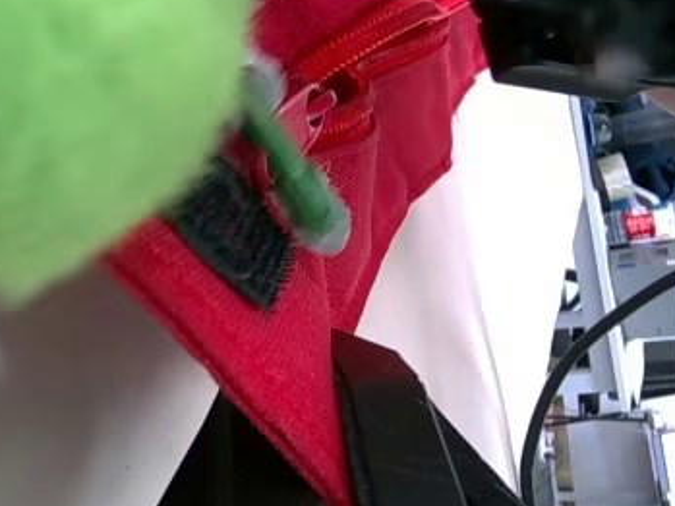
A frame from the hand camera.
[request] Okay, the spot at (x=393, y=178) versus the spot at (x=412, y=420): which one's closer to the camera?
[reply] the spot at (x=412, y=420)
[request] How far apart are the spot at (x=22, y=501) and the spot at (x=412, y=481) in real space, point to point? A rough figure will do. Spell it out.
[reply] four centimetres
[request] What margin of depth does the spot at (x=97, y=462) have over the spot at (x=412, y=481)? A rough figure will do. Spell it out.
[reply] two centimetres
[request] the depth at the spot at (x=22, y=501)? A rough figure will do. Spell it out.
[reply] seven centimetres
